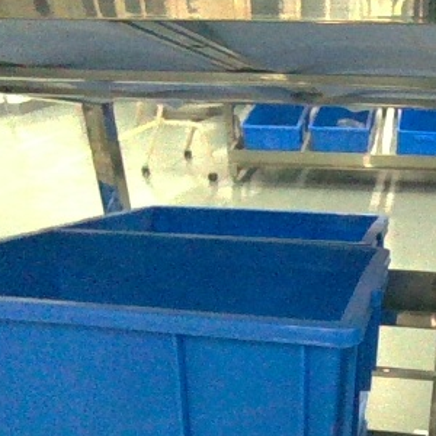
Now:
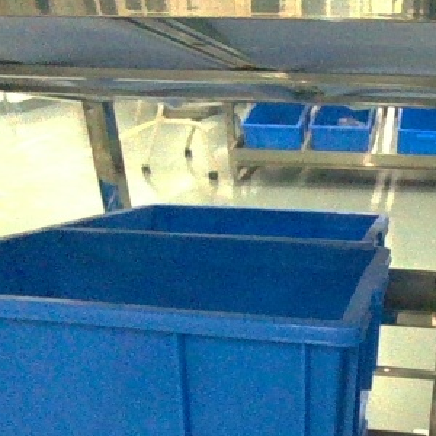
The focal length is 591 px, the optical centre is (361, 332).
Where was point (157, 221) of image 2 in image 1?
[157, 222]
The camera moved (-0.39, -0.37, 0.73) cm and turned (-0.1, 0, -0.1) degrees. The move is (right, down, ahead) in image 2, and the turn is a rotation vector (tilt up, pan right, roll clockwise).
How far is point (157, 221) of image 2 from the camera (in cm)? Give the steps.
In image 1: (157, 222)
Lens distortion: small
With the camera's turn undone = (157, 222) rotated by (0.1, 0, 0.1) degrees = (157, 221)
Shift in x = 157 - 157 = 0 px, too small to triangulate
Depth by eye ~ 109.9 cm
